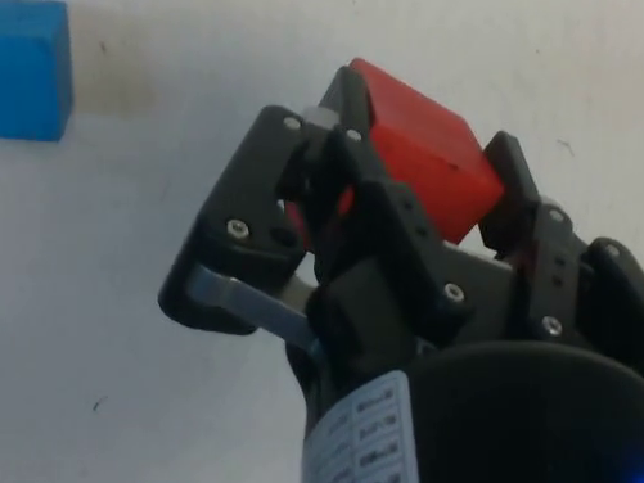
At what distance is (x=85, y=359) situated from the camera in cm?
49.9

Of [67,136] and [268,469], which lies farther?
[268,469]

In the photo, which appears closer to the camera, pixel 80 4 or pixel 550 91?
pixel 80 4

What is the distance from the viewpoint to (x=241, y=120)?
419mm

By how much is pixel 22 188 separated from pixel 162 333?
126 mm

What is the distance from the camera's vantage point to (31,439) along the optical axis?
1.749ft

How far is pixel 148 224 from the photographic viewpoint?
44.8cm

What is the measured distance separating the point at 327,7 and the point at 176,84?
0.086 m

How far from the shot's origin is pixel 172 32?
0.389 meters

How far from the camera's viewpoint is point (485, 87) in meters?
0.424

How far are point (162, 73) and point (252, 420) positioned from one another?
0.259 m

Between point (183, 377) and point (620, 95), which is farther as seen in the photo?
point (183, 377)

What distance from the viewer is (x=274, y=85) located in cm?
41.0

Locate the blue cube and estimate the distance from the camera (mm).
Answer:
[1,68], 341 mm

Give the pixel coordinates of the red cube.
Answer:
(427, 162)

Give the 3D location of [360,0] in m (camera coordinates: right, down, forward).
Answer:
(0.019, -0.120, 0.390)

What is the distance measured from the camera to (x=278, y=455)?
1.865 ft

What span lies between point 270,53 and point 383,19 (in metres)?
0.060

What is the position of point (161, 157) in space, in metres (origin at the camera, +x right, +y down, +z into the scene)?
(-0.087, -0.046, 0.426)
